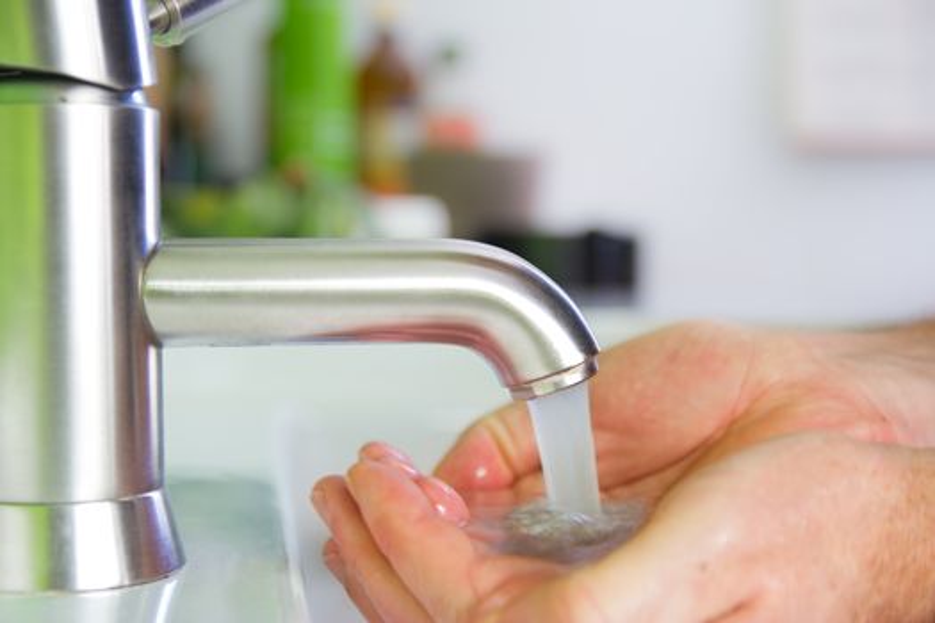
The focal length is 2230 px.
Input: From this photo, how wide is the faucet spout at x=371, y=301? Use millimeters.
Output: 30mm.
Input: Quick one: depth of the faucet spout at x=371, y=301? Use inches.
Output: 25.9in.
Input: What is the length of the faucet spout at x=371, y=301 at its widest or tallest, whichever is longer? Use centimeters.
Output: 13.0cm.
